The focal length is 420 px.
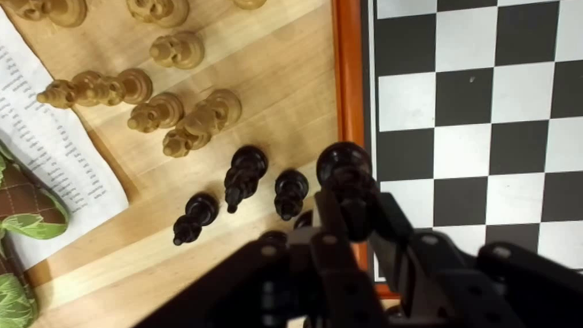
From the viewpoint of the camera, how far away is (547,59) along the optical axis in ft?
0.977

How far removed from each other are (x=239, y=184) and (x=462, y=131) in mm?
170

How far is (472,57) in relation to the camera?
30.1 cm

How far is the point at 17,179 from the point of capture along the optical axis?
34.4 centimetres

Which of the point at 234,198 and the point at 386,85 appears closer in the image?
the point at 234,198

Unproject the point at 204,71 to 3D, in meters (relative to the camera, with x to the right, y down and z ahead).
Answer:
(-0.069, -0.073, 0.334)

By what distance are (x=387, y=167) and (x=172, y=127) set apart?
17.4cm

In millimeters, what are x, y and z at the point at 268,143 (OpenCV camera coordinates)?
(-19, -17, 345)

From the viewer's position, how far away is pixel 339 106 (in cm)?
32.3

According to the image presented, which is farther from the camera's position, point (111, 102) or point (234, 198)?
point (111, 102)

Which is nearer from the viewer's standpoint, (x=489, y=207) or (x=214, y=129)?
(x=214, y=129)

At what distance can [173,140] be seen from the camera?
295 millimetres

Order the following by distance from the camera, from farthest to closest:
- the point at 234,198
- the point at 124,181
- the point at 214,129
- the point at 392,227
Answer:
1. the point at 124,181
2. the point at 214,129
3. the point at 234,198
4. the point at 392,227

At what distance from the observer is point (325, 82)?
0.329 metres

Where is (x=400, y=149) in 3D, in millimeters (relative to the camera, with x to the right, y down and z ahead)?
(82, -11, 320)

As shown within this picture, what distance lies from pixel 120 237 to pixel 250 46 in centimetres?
20.7

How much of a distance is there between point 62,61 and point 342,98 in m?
0.229

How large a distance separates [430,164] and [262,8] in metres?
0.173

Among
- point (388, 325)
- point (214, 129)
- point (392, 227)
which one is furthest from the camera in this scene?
point (214, 129)

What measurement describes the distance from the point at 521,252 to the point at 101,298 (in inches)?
15.22

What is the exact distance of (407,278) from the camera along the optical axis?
132mm

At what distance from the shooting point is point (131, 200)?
1.205 ft

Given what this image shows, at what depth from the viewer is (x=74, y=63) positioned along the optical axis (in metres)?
0.341
